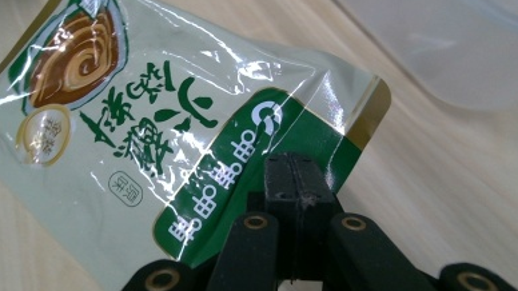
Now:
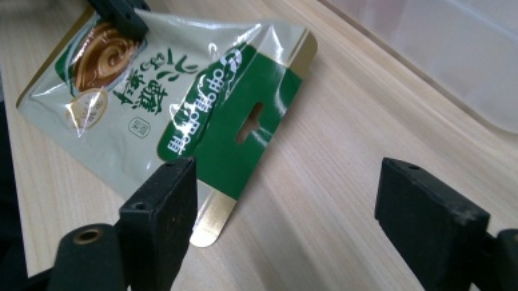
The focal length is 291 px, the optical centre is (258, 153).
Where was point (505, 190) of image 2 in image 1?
[432, 174]
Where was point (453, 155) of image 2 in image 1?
[380, 130]
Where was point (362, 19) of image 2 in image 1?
out of view
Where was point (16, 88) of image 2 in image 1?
out of view
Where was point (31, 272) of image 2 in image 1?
out of view
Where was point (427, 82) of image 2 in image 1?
[368, 36]
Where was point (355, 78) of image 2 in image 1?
[284, 30]
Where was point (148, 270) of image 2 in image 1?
on the gripper
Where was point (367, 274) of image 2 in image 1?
hidden
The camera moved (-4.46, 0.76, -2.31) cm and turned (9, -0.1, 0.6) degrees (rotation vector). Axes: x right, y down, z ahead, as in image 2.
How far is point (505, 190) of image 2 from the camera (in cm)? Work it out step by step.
In image 1: (432, 174)
Lens distortion: small
Without the rotation = (432, 174) rotated by (-9, 0.1, -0.6) degrees = (437, 219)
Shift in x = 437 - 505 = -68 px
Pixels from centre = 437 - 258 = 179 px
Depth = (focal length × move right - pixels from centre × move ahead) / shift = (291 × (-4.46) - 179 × (-2.31)) / (-68) = (-1297.86 - (-413.49)) / (-68) = -884.37 / (-68) = 13.0 cm
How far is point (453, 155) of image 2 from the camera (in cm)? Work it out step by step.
In image 1: (380, 130)
Lens distortion: small
Without the rotation = (380, 130) rotated by (-9, 0.1, -0.6) degrees = (381, 175)
Shift in x = 381 - 453 = -72 px
Pixels from centre = 381 - 258 = 123 px
Depth = (focal length × move right - pixels from centre × move ahead) / shift = (291 × (-4.46) - 123 × (-2.31)) / (-72) = (-1297.86 - (-284.13)) / (-72) = -1013.73 / (-72) = 14.1 cm
